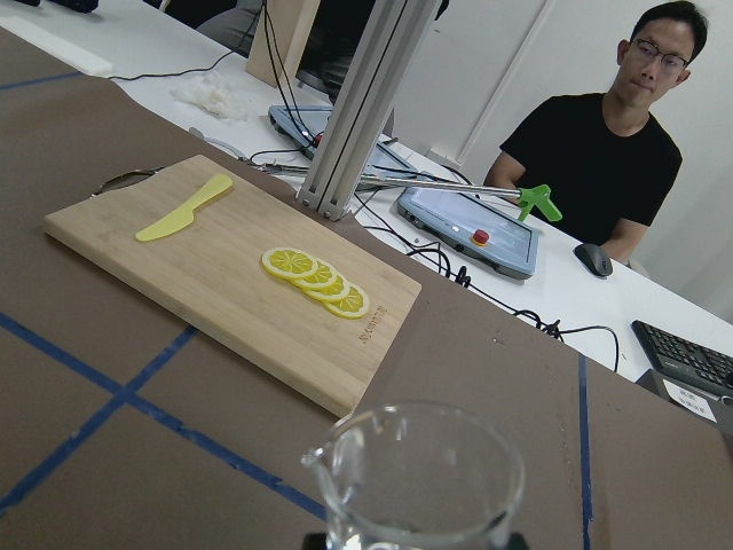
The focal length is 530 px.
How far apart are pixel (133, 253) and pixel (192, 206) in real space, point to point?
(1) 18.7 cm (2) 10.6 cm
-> 2
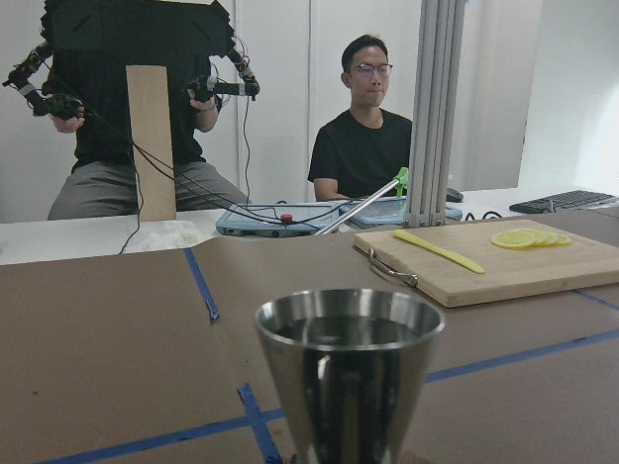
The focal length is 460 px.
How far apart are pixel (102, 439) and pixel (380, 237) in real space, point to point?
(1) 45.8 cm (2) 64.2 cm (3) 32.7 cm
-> 1
